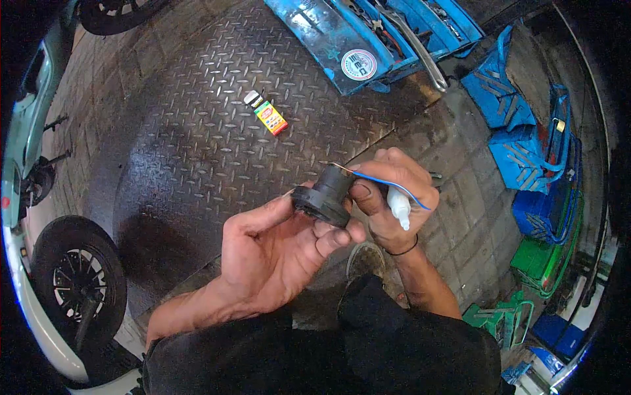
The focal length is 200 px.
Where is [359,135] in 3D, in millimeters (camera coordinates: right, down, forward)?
(108, -146, 468)

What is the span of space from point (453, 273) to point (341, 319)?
42.0 cm

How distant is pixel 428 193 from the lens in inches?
6.50

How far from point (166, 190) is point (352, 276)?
0.550 meters

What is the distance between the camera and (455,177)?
1.628ft

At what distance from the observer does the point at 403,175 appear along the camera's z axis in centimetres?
15.6

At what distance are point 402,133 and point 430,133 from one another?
93 millimetres

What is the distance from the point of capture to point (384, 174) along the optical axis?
0.157 meters

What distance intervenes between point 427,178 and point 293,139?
342 mm

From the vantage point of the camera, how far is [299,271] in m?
0.176

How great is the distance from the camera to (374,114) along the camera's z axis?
46.3cm

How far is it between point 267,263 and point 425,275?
21.3 centimetres

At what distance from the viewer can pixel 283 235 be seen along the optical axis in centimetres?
19.5

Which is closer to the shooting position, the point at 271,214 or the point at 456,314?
the point at 271,214

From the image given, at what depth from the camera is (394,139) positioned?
1.561ft

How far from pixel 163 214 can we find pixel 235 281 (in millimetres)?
471

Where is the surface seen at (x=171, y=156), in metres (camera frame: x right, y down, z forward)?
(-0.391, -0.106, 0.448)

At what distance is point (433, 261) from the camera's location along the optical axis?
0.530 m

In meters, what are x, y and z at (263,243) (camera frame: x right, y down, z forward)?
(-0.046, 0.043, 0.178)
